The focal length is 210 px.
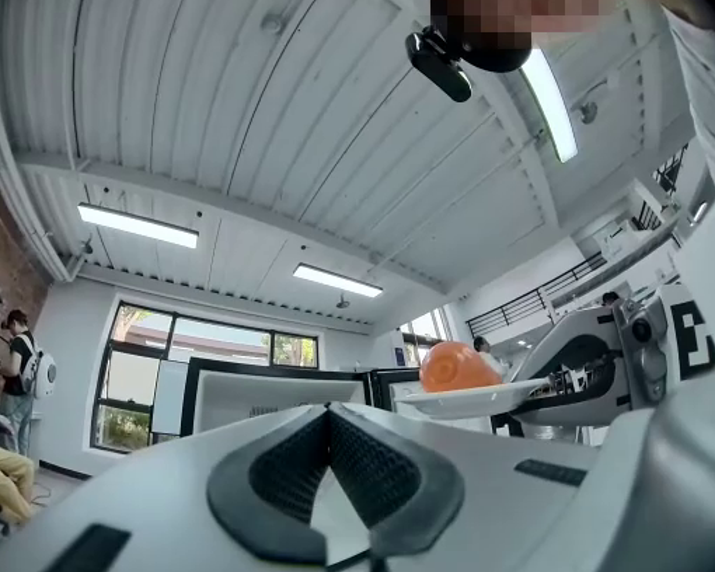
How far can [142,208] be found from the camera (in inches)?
55.55

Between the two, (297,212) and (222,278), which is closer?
(297,212)

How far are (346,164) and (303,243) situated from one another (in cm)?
83.5

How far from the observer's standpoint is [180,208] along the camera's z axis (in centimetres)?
157.3

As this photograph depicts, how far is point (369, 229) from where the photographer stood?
2322 millimetres

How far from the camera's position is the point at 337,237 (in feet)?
7.548

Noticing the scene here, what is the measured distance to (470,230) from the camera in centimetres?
253.5

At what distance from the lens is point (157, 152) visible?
1090mm

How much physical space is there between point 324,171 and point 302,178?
0.200m

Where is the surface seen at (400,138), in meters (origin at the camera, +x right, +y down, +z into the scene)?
(0.367, -1.174, 1.530)

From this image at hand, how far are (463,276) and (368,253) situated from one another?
1.899 meters

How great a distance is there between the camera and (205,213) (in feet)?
5.615

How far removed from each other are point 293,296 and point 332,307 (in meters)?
0.847

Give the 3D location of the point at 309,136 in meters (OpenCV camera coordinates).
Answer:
(-0.328, -1.134, 1.403)

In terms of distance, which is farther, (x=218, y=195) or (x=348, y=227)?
(x=348, y=227)

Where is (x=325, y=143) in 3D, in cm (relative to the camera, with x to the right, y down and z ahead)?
(-21.2, -110.9, 147.8)

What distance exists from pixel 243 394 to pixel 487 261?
3678 mm

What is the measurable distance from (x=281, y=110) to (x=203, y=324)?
3.177 metres

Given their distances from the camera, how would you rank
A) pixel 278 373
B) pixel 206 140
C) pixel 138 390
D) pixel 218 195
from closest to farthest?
pixel 278 373, pixel 206 140, pixel 218 195, pixel 138 390

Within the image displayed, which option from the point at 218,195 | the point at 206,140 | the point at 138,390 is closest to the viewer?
the point at 206,140

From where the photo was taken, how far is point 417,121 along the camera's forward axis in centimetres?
142.5

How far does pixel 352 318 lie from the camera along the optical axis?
175.62 inches
